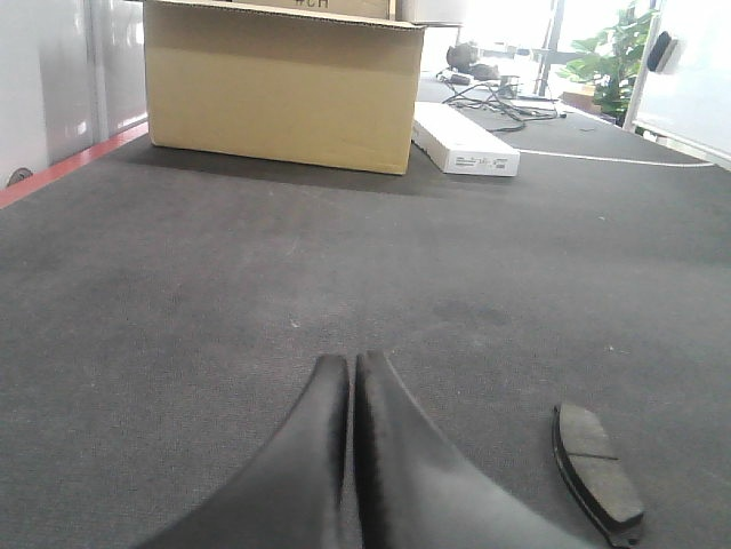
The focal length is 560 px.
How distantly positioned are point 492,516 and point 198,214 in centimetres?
67.6

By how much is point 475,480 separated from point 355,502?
0.740 feet

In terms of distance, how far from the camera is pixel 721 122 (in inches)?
54.42

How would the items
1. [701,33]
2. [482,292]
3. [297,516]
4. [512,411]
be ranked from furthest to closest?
[701,33] → [482,292] → [512,411] → [297,516]

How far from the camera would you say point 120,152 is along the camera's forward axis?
37.00 inches

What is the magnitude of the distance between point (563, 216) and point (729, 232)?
25.4 centimetres

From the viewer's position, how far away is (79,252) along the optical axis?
573 millimetres

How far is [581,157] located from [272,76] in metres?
0.76

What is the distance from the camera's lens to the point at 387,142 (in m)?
0.96

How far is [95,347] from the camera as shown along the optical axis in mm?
425

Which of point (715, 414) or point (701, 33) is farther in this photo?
point (701, 33)

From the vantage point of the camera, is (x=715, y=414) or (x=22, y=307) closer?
(x=715, y=414)

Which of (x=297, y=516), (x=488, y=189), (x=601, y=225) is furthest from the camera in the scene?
(x=488, y=189)

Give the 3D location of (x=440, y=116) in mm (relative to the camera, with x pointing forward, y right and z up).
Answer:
(1327, 207, 316)

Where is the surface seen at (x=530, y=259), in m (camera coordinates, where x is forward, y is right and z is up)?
(0.675, 0.213, -0.010)

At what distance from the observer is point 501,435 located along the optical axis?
0.38 m

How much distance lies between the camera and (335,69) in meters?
0.92

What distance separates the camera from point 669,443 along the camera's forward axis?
15.20 inches

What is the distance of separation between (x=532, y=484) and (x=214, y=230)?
454 mm

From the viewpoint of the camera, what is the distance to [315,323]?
1.595 ft

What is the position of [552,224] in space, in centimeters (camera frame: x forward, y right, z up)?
(81.2, 28.7, 3.7)

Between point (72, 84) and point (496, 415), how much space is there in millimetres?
869
